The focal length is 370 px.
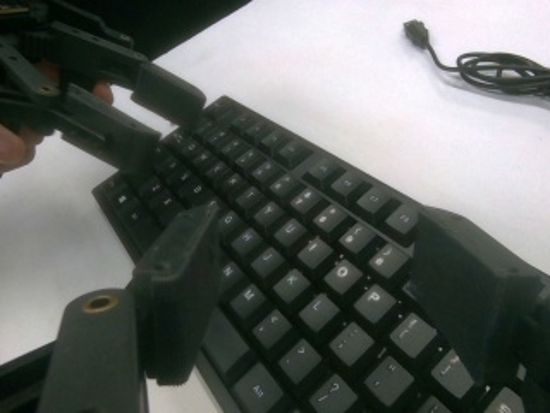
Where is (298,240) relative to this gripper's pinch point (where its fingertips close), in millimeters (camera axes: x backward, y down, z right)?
(-74, 10, 0)

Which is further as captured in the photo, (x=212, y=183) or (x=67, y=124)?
(x=212, y=183)

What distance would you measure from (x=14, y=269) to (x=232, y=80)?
0.780ft

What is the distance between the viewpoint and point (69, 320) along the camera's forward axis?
6.2 centimetres

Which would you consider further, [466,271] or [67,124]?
[67,124]

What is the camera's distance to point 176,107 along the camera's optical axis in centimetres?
22.1

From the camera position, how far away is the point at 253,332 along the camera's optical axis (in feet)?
0.53

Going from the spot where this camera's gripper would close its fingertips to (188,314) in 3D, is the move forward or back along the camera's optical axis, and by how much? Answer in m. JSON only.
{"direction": "back", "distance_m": 0.041}

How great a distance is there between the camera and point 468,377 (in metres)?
0.13

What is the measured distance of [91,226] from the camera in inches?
10.75

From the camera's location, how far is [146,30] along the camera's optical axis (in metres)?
0.49

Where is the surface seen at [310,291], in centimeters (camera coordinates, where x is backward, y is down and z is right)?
(-16.8, 3.8, 1.6)

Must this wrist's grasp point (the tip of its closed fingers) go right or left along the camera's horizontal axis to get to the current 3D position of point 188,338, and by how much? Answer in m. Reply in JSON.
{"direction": "left", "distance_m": 0.028}

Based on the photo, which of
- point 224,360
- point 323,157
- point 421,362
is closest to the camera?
point 421,362

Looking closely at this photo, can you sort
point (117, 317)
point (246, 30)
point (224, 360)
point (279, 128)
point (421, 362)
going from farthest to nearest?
point (246, 30) > point (279, 128) > point (224, 360) > point (421, 362) > point (117, 317)

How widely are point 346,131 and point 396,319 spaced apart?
0.15 m

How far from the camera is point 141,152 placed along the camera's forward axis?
16.7 cm

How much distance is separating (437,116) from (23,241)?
313 millimetres

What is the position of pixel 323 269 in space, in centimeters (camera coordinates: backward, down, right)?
(-17.4, 2.9, 2.3)

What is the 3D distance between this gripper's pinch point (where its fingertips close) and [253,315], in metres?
0.07

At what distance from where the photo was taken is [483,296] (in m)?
0.07

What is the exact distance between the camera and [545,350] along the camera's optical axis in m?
0.06

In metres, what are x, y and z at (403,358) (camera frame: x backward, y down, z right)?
(-0.139, 0.057, 0.048)

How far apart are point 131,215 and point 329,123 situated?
15.2 cm

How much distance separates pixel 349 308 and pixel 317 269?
0.02 metres

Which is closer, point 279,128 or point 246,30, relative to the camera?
point 279,128

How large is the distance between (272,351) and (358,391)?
1.47 inches
